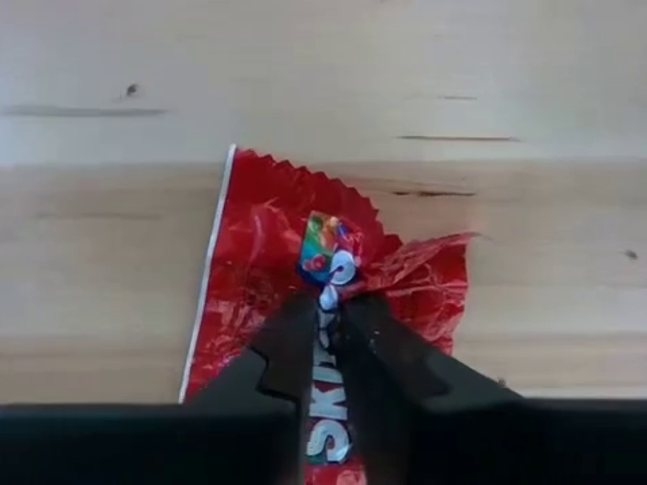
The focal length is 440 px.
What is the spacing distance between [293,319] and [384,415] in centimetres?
2.4

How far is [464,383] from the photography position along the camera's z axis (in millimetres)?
65

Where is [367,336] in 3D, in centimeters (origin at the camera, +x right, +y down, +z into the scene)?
(0.8, 1.7, 8.2)

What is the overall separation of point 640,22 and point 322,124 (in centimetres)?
6.4

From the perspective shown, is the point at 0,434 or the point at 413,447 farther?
the point at 413,447

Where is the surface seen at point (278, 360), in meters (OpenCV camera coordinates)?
(-0.007, 0.019, 0.069)

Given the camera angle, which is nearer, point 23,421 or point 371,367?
point 23,421

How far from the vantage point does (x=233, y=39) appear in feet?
0.27

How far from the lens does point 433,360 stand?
7.2cm

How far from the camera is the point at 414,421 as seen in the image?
6.2 cm

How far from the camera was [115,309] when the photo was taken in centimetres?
9.4

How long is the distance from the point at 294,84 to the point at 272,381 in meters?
0.06

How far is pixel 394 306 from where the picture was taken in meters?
0.10

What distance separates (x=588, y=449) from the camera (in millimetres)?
37

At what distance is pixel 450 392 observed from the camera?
6.2 cm

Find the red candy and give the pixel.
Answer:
(266, 263)

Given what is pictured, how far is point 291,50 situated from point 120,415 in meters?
0.07

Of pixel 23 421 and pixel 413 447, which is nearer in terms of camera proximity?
pixel 23 421
